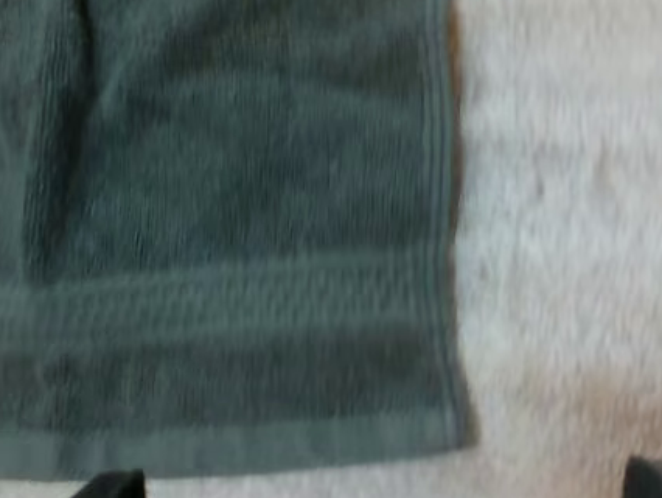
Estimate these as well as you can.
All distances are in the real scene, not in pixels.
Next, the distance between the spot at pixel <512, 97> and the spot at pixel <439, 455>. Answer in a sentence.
The 3D distance between the spot at pixel <512, 97> and the spot at pixel <439, 455> comes to 11.4 cm.
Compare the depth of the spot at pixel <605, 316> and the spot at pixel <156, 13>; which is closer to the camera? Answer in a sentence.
Comparing how far the spot at pixel <605, 316> and the spot at pixel <156, 13> are from the camera, the nearer is the spot at pixel <605, 316>.
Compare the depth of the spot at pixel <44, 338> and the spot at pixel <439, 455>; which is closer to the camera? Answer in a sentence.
Weighing the spot at pixel <44, 338> against the spot at pixel <439, 455> for camera distance, the nearer is the spot at pixel <439, 455>.
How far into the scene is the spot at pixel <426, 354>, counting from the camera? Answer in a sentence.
The distance between the lens and the spot at pixel <426, 354> is 29.7 cm.
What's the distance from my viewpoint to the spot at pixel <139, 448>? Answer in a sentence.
The spot at pixel <139, 448> is at a depth of 33.1 cm.
